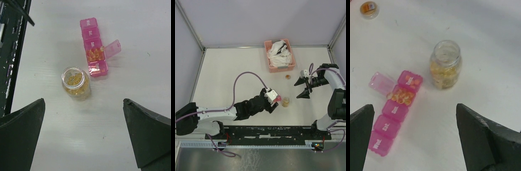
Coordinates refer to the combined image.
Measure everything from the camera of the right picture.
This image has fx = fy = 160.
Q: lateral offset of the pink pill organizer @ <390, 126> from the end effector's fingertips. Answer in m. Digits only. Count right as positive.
-0.039

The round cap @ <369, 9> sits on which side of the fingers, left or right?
left

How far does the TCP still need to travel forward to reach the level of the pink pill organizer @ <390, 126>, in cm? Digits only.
3.6

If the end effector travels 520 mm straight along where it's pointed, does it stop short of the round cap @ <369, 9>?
no

